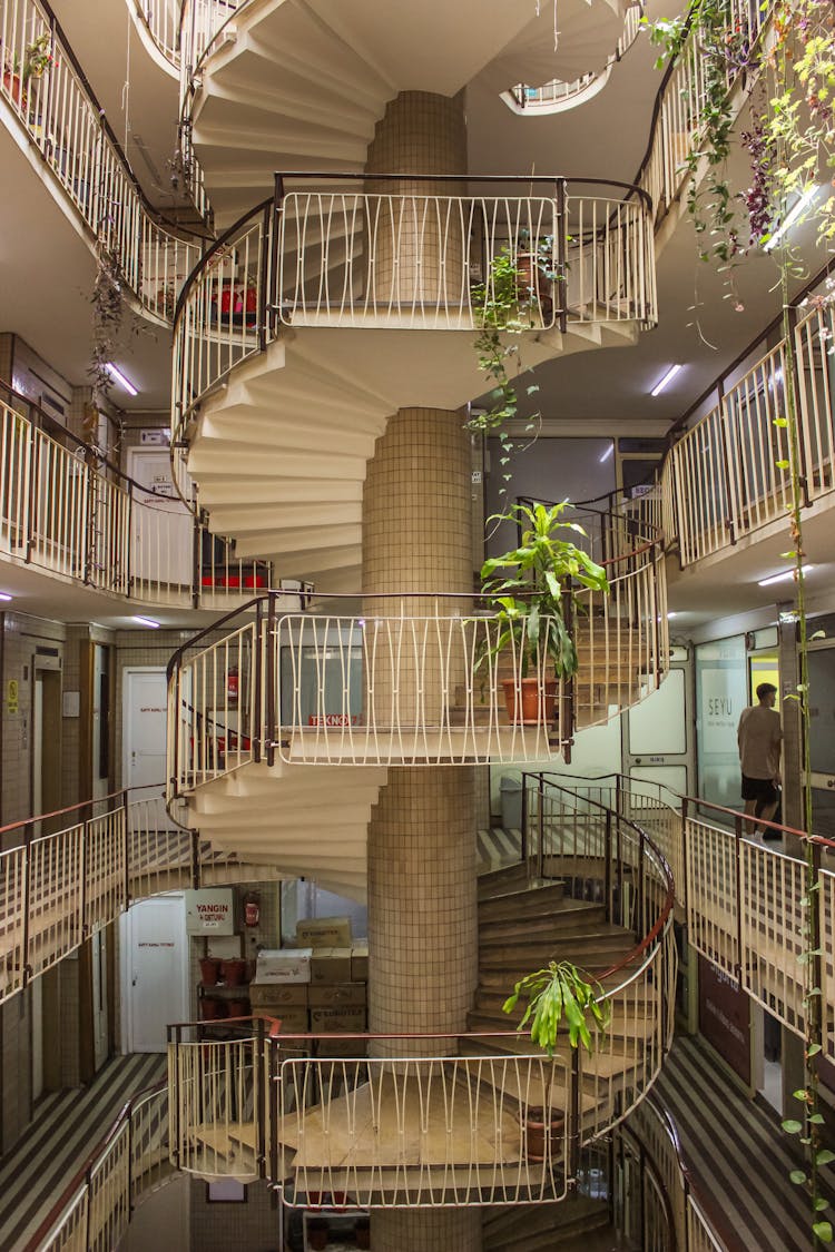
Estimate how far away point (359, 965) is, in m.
8.109
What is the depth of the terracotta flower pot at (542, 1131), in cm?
497.7
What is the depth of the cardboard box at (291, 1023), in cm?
794.9
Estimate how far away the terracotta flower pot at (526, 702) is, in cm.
502.0
